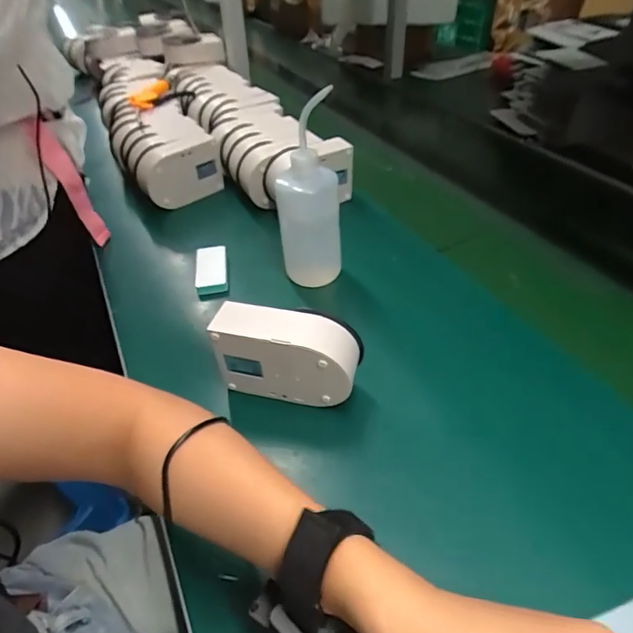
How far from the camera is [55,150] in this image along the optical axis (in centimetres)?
62.3

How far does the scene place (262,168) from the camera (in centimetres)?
72.6

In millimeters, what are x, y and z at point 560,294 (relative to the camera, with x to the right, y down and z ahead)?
(314, -28, 591)

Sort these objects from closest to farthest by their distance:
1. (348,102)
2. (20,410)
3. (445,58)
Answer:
(20,410), (348,102), (445,58)

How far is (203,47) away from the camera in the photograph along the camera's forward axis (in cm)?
107.7

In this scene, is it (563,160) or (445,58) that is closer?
(563,160)

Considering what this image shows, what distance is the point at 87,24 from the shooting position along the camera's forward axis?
3.703 feet

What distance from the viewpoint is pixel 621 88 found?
2.421ft

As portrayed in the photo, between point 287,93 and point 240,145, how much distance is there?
64.8 centimetres

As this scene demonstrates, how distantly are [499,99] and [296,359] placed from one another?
39.39 inches

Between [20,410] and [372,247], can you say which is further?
[372,247]

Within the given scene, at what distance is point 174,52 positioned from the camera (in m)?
1.073

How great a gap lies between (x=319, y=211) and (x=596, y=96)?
591 mm

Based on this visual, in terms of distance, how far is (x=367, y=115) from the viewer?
1.041 m

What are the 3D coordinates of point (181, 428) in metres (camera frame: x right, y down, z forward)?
(-0.087, 0.072, 0.297)

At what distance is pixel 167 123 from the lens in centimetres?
79.1

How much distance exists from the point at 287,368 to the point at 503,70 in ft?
3.516

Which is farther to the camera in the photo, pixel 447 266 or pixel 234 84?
pixel 234 84

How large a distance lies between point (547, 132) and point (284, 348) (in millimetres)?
803

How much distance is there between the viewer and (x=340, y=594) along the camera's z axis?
216 millimetres

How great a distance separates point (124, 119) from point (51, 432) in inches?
28.98

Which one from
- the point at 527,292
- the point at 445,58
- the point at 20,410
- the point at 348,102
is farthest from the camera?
the point at 445,58

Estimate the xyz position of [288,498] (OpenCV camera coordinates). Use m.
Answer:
(-0.015, 0.101, 0.256)
